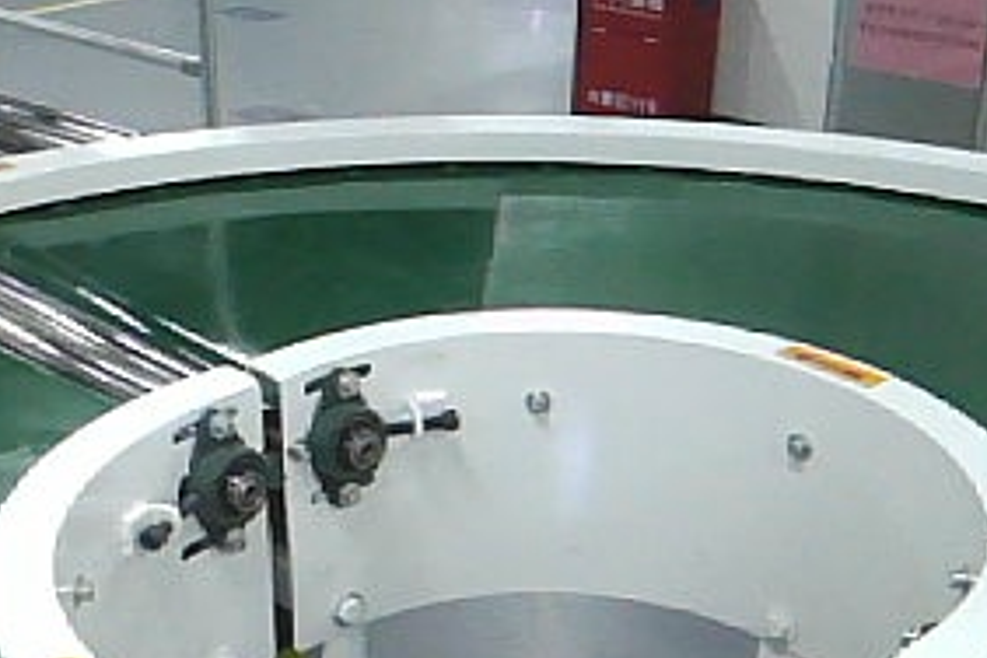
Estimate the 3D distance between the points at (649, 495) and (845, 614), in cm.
17.8
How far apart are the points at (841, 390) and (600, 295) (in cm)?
31.9
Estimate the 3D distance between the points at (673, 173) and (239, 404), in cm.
71.3
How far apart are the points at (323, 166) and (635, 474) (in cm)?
59.2
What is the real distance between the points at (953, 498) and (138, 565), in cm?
52.7
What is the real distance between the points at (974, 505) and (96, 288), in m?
0.77
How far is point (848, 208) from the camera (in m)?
1.67
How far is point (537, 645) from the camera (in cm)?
243.8
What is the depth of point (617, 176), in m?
1.75
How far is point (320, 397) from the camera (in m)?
1.22
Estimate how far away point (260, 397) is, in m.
1.21
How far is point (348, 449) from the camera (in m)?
1.23
